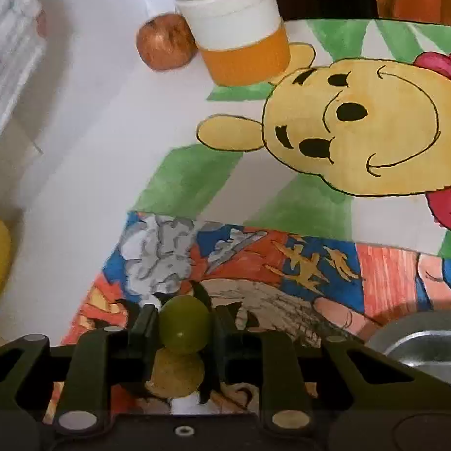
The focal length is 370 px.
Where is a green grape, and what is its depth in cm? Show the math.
Position in the image: (184, 317)
Endpoints: (185, 295), (185, 354)
Apparent size = 354 − 295 = 59 px
Real size ≈ 2.4 cm
Distance = focal length × real size / apparent size = 370 × 2.4 / 59 = 15.1 cm
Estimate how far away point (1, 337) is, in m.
0.242
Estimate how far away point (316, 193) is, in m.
0.211
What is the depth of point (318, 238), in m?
0.190
